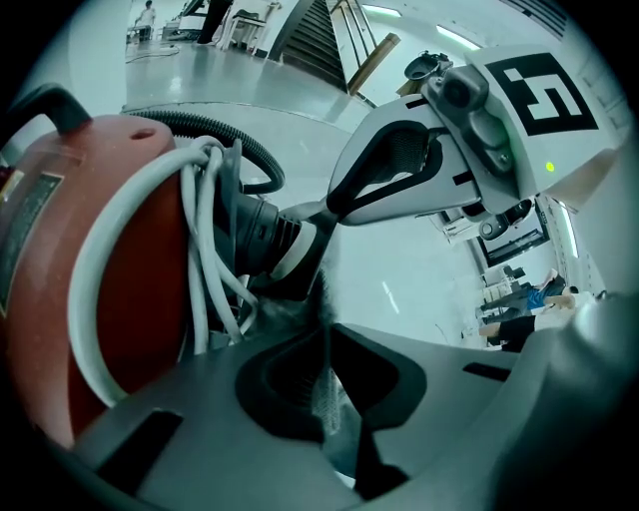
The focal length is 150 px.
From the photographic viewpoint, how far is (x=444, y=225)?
198.4cm

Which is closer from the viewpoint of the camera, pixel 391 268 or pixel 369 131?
pixel 369 131

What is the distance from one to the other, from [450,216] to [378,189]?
3.074 m

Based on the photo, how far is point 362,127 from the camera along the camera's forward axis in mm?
96

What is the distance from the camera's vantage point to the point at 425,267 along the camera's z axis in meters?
1.078

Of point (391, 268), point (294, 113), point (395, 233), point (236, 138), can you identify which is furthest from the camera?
point (395, 233)

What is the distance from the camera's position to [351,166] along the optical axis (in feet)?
0.342

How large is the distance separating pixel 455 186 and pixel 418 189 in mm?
25

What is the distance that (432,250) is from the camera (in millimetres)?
1301

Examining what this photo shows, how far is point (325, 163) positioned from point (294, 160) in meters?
0.184

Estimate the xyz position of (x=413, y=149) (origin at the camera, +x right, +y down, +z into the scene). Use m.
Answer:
(0.074, -0.083, 0.097)

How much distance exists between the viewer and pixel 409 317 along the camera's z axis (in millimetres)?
759

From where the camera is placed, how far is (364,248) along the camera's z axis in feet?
2.531

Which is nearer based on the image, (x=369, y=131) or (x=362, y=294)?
(x=369, y=131)

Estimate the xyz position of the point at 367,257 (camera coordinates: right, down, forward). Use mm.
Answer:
(237, 32, 754)

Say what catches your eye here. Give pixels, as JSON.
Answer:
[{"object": "pale ring", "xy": [293, 258]}]

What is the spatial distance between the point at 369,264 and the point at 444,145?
0.705 meters

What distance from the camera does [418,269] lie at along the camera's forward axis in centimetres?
100.3
